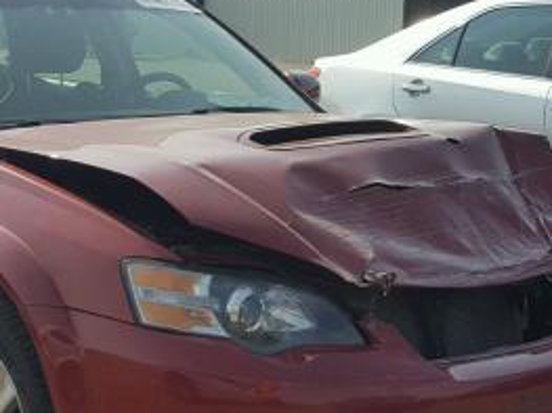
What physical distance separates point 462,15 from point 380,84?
65 centimetres

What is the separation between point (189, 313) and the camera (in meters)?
3.16

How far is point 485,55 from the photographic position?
817cm

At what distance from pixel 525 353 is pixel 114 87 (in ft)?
5.83

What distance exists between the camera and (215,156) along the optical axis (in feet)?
11.6

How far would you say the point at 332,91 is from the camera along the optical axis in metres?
8.84

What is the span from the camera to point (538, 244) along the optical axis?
3.71 m

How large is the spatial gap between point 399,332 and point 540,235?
675 mm

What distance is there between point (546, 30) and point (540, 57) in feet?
0.58

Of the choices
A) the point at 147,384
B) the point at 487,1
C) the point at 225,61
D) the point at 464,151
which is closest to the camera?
the point at 147,384

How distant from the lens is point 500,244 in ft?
11.9

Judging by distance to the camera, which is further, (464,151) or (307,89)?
(307,89)

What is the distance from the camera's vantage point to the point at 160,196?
3250mm

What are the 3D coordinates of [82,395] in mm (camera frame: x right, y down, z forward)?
(-479, 469, 3209)

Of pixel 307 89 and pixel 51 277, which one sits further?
pixel 307 89

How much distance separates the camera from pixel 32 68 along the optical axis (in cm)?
439

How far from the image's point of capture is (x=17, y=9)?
15.0ft

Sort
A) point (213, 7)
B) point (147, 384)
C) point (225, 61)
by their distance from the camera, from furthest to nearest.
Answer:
point (213, 7)
point (225, 61)
point (147, 384)

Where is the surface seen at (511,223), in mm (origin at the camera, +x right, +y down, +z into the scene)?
(649, 49, 3722)

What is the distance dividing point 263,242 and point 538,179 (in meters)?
1.17

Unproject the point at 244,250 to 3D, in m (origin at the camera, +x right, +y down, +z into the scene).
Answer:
(-0.08, 0.11, 3.25)

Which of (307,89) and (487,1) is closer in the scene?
(307,89)

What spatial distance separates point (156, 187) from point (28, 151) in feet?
1.77
